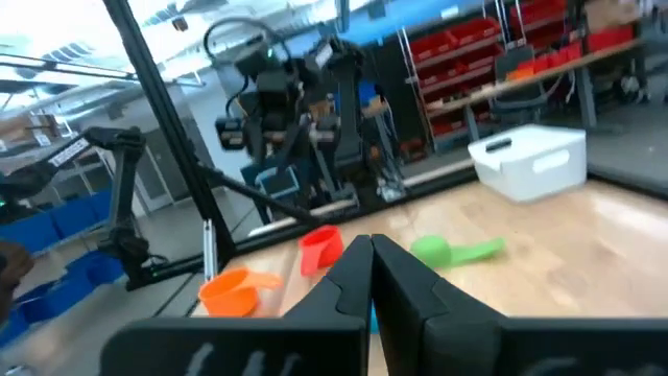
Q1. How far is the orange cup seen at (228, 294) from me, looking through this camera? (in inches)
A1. 19.5 inches

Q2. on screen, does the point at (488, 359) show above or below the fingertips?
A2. below

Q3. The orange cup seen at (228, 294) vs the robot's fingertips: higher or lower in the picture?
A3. lower

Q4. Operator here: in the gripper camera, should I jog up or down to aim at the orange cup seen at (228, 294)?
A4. down

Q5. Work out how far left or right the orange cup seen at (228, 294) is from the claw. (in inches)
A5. left by 6.6 inches

